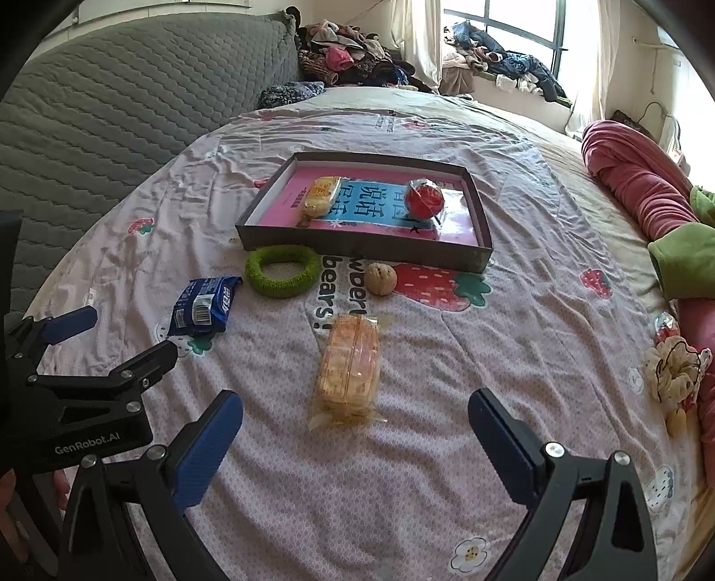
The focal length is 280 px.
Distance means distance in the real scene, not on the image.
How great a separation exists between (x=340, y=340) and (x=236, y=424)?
0.386ft

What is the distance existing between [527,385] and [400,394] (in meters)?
0.114

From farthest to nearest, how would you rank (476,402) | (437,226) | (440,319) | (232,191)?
(232,191) → (437,226) → (440,319) → (476,402)

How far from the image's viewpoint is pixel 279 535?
0.120 m

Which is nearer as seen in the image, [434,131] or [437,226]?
[437,226]

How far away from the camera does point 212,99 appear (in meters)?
0.731

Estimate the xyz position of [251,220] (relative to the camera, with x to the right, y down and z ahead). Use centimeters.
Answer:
(-13.9, -9.4, 33.9)

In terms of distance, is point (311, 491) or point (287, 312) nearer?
point (311, 491)

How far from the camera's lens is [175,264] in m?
0.306

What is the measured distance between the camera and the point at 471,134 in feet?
2.134

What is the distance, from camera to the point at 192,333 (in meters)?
0.237

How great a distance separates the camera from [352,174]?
1.457ft

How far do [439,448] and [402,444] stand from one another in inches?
1.07

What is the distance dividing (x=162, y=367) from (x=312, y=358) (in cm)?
12.2

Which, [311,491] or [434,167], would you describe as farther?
[434,167]

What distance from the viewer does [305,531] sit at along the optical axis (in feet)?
0.406

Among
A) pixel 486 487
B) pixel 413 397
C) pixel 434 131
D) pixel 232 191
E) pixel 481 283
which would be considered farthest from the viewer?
pixel 434 131

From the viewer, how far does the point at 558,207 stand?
16.40 inches

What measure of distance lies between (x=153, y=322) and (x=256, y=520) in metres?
0.227

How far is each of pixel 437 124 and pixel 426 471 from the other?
33.20 inches

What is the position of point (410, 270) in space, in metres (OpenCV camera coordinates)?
(0.057, -0.022, 0.300)

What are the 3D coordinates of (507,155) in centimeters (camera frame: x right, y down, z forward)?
(36.5, -34.0, 55.3)

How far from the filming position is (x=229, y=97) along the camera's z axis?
2.655 ft
